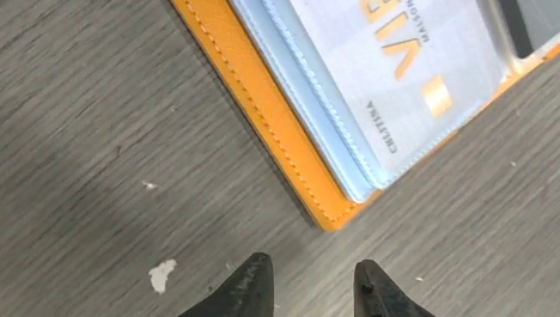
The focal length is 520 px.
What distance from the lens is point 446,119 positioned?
0.165 meters

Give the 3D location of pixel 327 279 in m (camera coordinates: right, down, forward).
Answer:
(0.016, 0.041, 0.171)

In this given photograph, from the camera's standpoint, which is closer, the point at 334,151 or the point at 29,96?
the point at 29,96

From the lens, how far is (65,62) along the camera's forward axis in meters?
0.134

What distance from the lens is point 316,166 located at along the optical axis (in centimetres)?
15.5

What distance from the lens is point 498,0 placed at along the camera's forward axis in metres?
0.164

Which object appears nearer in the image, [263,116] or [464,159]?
[263,116]

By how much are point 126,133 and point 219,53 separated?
3.3 cm

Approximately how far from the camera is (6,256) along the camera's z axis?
0.447 ft

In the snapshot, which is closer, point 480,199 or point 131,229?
point 131,229

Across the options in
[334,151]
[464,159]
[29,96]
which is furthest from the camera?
[464,159]

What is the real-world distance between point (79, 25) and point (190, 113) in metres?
0.034

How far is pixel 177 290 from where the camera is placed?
15.4cm

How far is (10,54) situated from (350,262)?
11.5 centimetres

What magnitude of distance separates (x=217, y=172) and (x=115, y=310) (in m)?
0.049

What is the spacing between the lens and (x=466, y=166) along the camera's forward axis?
18.3 cm

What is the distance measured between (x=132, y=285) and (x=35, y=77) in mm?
61

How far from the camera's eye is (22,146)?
13.3 cm

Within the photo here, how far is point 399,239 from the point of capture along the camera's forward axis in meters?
0.179

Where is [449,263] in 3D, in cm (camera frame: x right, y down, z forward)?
(6.4, 4.0, 18.9)

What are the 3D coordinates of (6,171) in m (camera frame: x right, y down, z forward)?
(-0.068, 0.004, 0.133)

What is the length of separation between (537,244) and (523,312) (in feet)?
0.101

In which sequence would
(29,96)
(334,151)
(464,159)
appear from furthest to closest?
(464,159), (334,151), (29,96)
